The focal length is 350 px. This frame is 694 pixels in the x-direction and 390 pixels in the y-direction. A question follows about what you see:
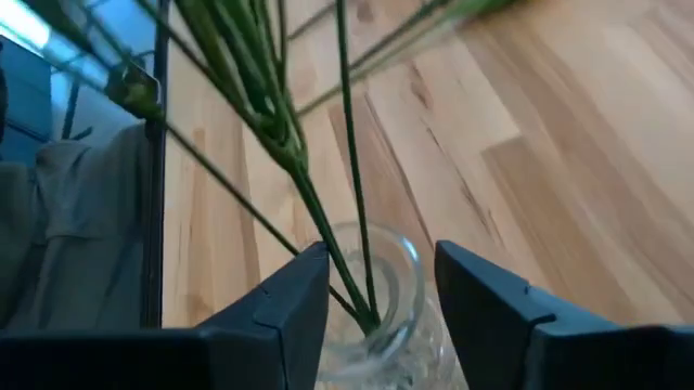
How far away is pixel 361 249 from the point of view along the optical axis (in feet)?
0.829

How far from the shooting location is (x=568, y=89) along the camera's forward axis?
25.6 centimetres

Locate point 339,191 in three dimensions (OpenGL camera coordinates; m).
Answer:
(-0.013, 0.005, -0.287)

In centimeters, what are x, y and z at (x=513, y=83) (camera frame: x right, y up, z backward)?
(12.2, 8.8, -27.3)

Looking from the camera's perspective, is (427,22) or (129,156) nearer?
(427,22)

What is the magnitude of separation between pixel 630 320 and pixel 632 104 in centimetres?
14.2

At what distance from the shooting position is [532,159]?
244mm

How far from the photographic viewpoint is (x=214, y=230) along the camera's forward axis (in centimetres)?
31.5

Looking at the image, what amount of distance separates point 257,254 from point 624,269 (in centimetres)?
25.1

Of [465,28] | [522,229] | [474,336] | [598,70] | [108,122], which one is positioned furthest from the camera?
[108,122]

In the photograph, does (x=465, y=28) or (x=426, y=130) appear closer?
(x=426, y=130)

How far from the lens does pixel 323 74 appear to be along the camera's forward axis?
0.347 metres

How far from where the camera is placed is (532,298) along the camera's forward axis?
69 millimetres

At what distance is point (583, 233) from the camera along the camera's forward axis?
0.215m

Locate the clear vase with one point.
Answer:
(380, 315)

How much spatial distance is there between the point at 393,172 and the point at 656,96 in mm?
183

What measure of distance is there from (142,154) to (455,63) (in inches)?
20.57

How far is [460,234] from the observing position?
241mm
